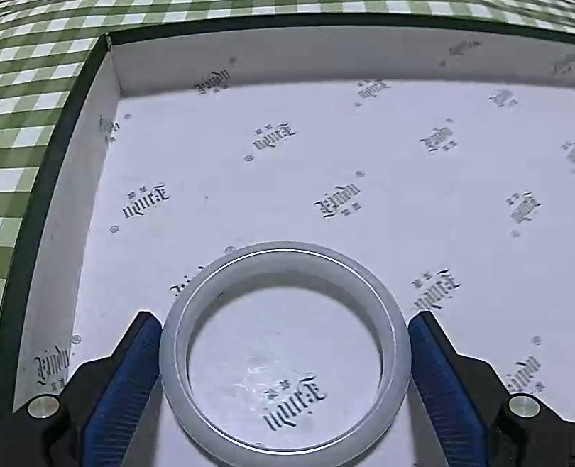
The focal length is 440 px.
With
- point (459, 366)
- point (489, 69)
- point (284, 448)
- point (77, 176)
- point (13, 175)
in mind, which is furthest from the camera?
point (489, 69)

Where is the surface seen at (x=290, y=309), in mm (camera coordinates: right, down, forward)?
(1, 24, 134)

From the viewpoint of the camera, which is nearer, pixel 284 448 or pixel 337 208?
pixel 284 448

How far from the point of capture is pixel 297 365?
12.5cm

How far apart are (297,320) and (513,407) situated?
0.240 ft

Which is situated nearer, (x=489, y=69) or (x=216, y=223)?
(x=216, y=223)

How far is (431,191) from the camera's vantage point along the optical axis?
16.6 centimetres

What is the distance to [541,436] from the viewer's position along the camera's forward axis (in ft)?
0.210

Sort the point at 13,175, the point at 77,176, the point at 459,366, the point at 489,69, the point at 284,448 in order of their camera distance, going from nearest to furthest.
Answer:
the point at 459,366
the point at 284,448
the point at 77,176
the point at 13,175
the point at 489,69

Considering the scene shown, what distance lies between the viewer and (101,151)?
0.560 feet

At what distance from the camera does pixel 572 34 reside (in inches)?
7.65

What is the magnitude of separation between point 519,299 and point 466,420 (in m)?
0.081

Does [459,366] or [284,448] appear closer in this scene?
[459,366]

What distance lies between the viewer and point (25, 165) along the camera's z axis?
0.175 meters

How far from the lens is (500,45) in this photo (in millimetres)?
197

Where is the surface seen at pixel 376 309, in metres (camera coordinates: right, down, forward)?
(0.026, 0.022, 0.125)

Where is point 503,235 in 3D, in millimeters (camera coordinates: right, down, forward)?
(83, 1, 153)

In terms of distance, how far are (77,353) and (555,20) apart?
45.5 centimetres

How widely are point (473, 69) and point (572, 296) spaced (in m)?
0.132

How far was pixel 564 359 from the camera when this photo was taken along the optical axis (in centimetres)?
12.3

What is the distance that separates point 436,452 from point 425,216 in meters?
0.086

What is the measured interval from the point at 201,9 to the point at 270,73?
10.4 centimetres

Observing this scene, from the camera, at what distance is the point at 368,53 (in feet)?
0.650
